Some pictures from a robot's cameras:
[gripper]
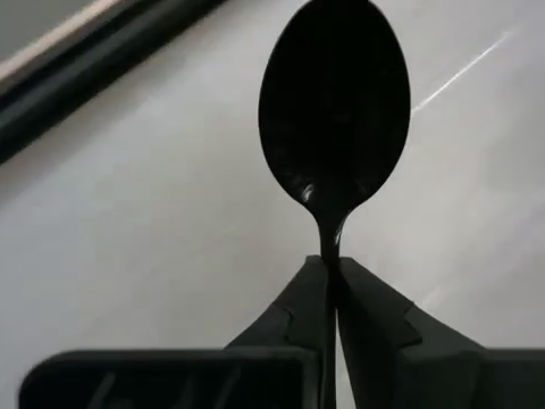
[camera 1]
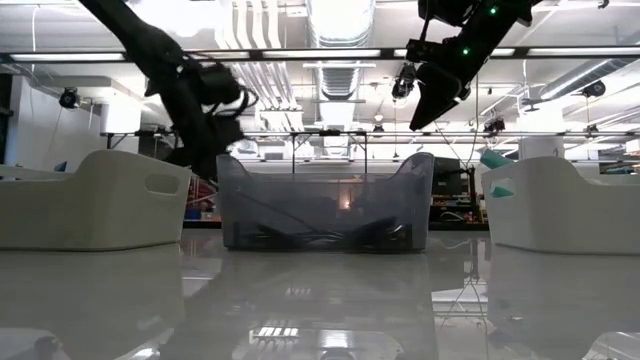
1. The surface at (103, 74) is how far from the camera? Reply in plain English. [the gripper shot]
The distance from the camera to the surface at (103, 74) is 180 millimetres.
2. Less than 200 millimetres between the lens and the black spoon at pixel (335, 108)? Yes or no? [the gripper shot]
Yes.
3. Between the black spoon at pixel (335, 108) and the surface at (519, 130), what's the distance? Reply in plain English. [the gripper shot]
A string stretched from the black spoon at pixel (335, 108) to the surface at (519, 130) would measure 141 millimetres.
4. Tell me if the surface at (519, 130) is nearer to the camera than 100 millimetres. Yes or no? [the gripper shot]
No.
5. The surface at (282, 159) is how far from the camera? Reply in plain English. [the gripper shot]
The camera is separated from the surface at (282, 159) by 99 millimetres.
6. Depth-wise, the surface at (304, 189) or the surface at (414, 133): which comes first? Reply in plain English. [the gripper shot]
The surface at (304, 189) and the surface at (414, 133) differ in depth, and the closer of them is the surface at (304, 189).
